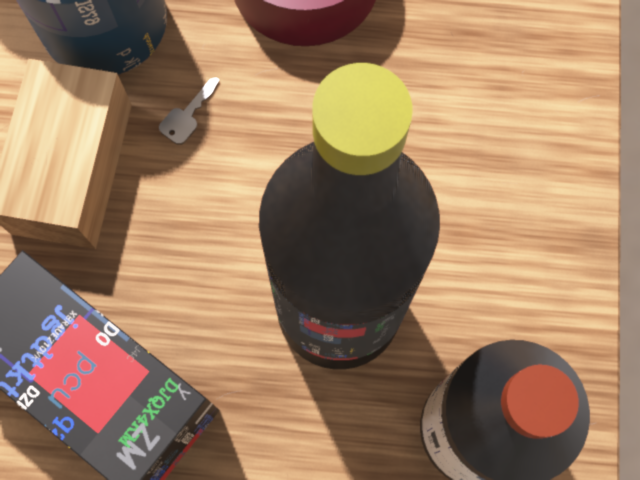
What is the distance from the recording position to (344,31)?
610mm

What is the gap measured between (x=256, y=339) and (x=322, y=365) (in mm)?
44

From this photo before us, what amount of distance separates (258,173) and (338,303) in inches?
9.06

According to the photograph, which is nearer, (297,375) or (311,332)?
(311,332)

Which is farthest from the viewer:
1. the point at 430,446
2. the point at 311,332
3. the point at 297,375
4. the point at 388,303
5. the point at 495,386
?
the point at 297,375

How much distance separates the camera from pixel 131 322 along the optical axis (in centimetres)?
56.5

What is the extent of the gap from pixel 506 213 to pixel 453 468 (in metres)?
0.17

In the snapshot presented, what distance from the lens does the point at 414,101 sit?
0.60 metres

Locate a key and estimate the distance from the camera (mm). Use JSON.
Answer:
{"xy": [185, 118], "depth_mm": 597}

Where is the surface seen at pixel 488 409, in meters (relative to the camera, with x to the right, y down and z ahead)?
(0.075, 0.075, 0.414)

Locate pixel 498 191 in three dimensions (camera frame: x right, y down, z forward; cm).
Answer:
(11.3, -3.1, 58.8)

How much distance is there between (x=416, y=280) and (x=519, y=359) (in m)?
0.08

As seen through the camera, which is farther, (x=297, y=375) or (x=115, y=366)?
(x=297, y=375)

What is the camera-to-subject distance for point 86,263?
22.63 inches

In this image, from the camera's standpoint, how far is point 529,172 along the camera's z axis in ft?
1.94

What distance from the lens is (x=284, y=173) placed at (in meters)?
0.38

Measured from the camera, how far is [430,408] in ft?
1.65

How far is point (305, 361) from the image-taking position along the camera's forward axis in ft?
1.83
